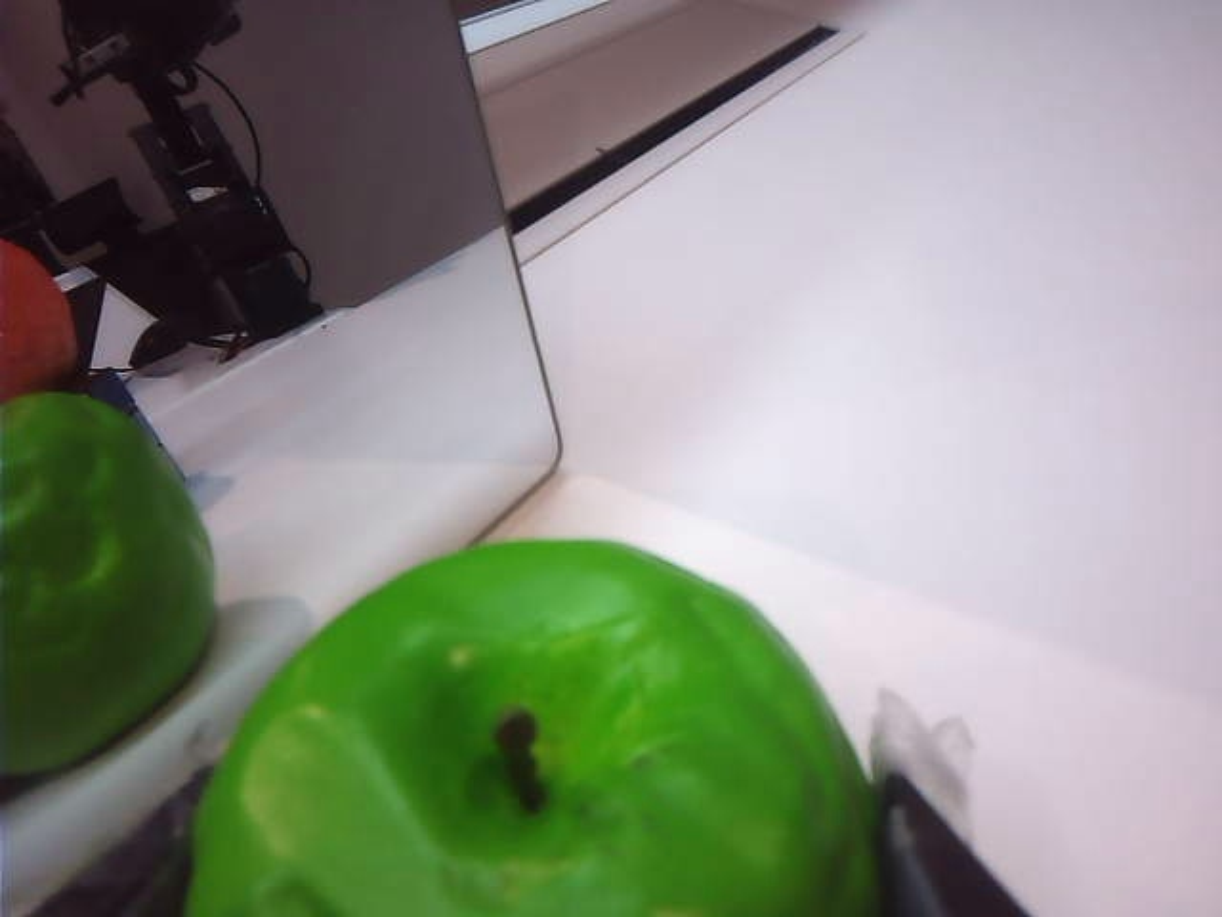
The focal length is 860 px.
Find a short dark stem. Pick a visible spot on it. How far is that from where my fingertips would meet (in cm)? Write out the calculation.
Where the fingertips would meet: pixel (542, 808), depth ≈ 9.5 cm
Short dark stem: pixel (516, 732), depth ≈ 9.1 cm
Forward = object depth − fingertip depth = 9.1 − 9.5 = -0.4 cm
Right of the fingertips ≈ -0.2 cm
Down from the fingertips ≈ -0.9 cm
Total distance = √(forward² + right² + down²) = √((-0.4)² + (-0.2)² + (-0.9)²) = 1.0 cm
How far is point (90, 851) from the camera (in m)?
0.137
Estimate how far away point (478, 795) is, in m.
0.087
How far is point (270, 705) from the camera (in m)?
0.095
